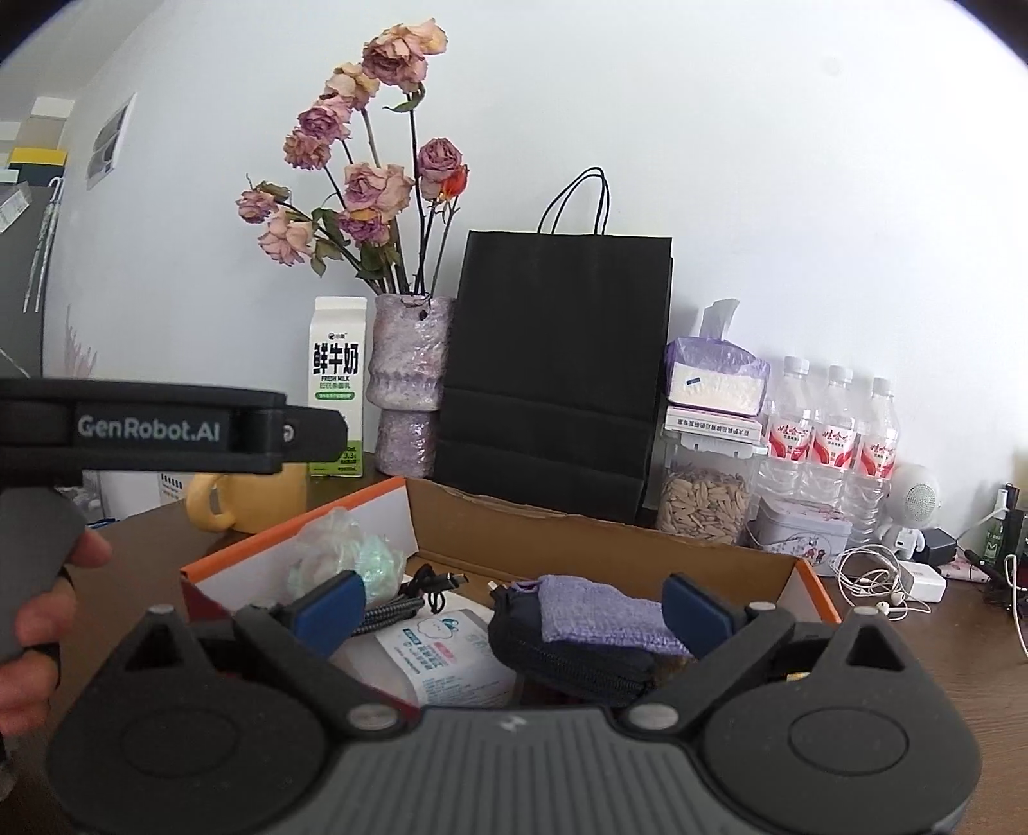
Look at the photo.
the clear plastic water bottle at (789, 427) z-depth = 0.496 metres
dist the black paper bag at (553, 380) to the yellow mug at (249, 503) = 0.344 metres
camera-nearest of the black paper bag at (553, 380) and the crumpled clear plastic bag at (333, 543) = The crumpled clear plastic bag
